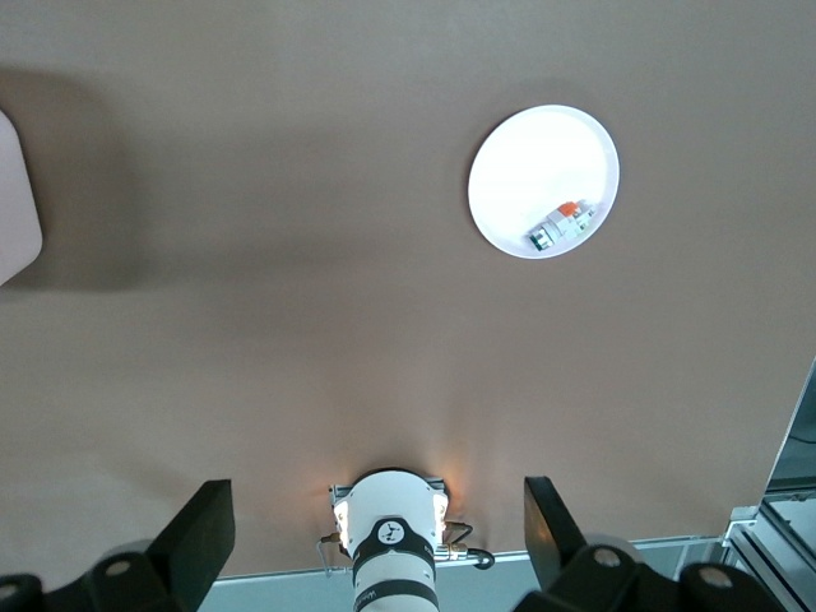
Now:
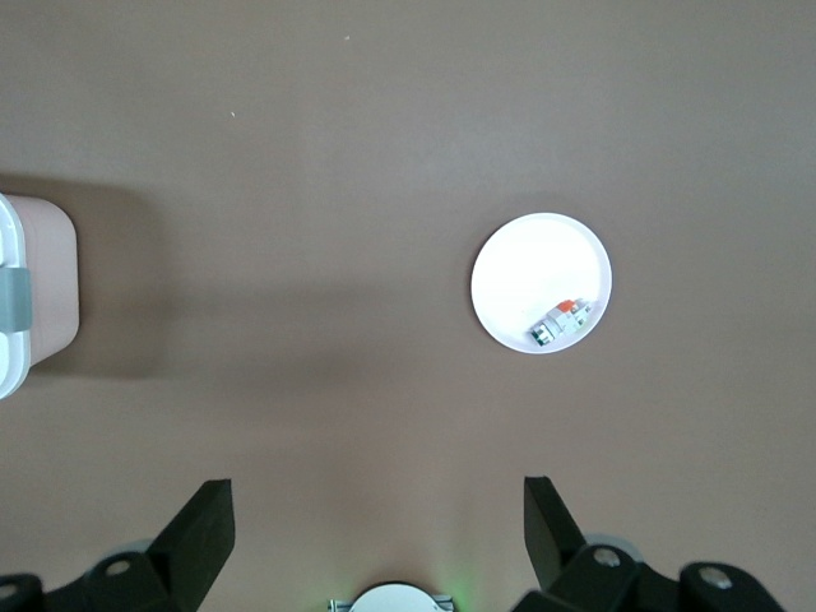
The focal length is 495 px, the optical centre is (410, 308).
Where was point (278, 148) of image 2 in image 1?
[244, 24]
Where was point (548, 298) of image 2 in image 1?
[550, 200]
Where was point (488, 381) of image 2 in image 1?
[483, 286]
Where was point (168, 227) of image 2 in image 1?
[125, 124]
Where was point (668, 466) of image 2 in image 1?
[653, 362]
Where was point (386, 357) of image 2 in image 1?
[378, 264]
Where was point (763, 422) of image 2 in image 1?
[749, 320]
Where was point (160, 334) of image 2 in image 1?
[133, 245]
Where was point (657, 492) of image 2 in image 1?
[639, 386]
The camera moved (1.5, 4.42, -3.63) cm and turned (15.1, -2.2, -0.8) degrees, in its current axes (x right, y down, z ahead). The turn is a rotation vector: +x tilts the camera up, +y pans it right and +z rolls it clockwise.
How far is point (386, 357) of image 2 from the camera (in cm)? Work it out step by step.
Same point in image 1: (378, 264)
Lens distortion: small
Corrected for the turn = (378, 264) rotated by (-15.1, 2.2, 0.8) degrees = (397, 395)
Shift in y = 395 - 357 = 38 px
Pixels from centre = 395 - 308 = 87 px
Depth = (focal length * move down - pixels from centre * move ahead) / shift = (495 * 4.42 - 87 * (-3.63)) / 38 = (2187.9 - (-315.81)) / 38 = 2503.71 / 38 = 65.9 cm
